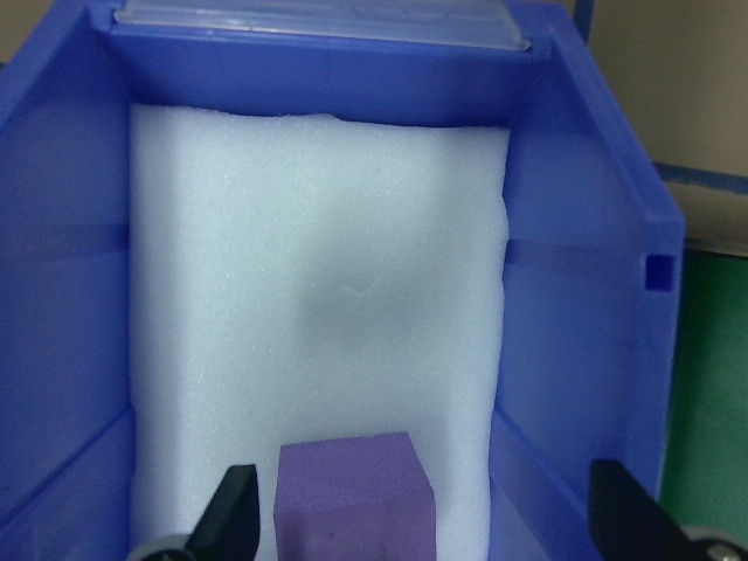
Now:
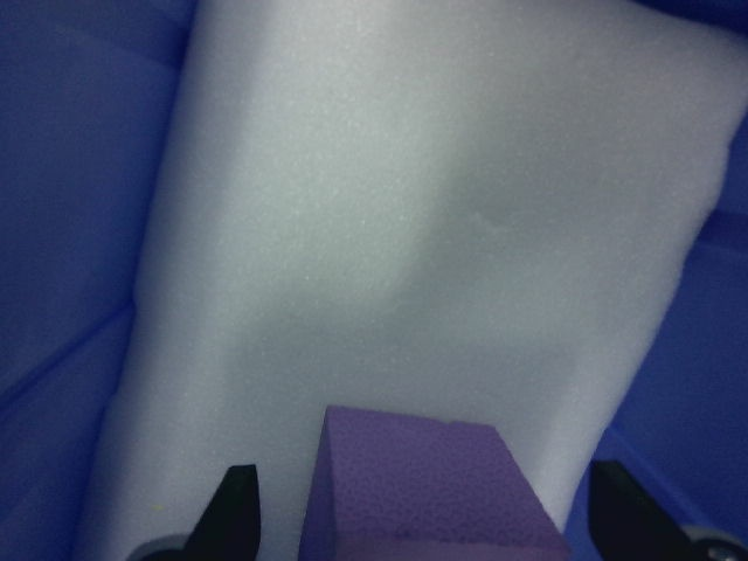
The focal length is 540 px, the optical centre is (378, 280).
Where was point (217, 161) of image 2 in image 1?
[164, 299]
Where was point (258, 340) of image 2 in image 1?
[222, 411]
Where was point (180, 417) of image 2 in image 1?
[182, 480]
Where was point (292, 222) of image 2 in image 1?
[223, 325]
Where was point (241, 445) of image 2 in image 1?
hidden
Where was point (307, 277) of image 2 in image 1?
[243, 359]
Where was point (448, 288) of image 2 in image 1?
[342, 341]
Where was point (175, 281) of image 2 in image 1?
[156, 384]
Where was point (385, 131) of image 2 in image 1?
[267, 251]
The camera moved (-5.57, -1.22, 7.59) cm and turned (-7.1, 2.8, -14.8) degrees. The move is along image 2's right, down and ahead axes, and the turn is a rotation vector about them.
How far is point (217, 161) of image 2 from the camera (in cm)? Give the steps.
Match in image 1: (164, 299)
Lens distortion: small
With the camera's turn undone = (164, 299) rotated by (7.1, -2.8, 14.8) degrees = (142, 172)
Shift in x = 142 - 217 = -75 px
Pixels from centre = 142 - 378 = -236 px
Depth = (focal length × move right - pixels from centre × move ahead) / shift = (540 × (-5.57) - (-236) × 7.59) / (-75) = (-3007.8 - (-1791.24)) / (-75) = -1216.56 / (-75) = 16.2 cm
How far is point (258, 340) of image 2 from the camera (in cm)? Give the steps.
Match in image 1: (222, 411)
Lens distortion: small
With the camera's turn undone = (222, 411) rotated by (7.1, -2.8, 14.8) degrees = (176, 297)
Shift in x = 176 - 258 = -82 px
Pixels from centre = 176 - 378 = -202 px
Depth = (focal length × move right - pixels from centre × move ahead) / shift = (540 × (-5.57) - (-202) × 7.59) / (-82) = (-3007.8 - (-1533.18)) / (-82) = -1474.62 / (-82) = 18.0 cm
